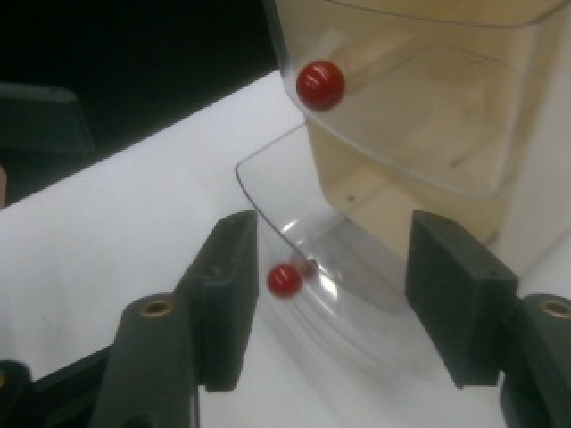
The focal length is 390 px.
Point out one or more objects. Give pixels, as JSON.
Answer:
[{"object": "half-open bottom drawer", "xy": [314, 259]}]

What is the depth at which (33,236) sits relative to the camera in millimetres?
330

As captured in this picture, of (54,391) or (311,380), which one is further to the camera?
(311,380)

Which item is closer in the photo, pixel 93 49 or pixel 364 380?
pixel 364 380

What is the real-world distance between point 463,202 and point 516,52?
0.063m

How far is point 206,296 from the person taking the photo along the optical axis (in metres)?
0.071

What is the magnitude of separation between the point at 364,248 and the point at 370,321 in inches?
1.99

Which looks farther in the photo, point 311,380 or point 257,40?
point 257,40

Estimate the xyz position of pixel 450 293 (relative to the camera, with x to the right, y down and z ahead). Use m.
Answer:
(0.034, 0.016, 0.079)

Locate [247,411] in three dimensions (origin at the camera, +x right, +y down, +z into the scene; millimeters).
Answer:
(-19, 101, 199)

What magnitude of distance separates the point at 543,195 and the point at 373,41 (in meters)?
0.090

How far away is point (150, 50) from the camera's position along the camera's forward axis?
1.251 ft

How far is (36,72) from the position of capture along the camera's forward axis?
13.87 inches

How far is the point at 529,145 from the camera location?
0.109 m

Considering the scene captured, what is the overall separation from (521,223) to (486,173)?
41 millimetres

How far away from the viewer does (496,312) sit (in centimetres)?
7.0

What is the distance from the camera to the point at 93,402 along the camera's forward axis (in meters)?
0.063

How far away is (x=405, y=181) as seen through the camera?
6.30 inches
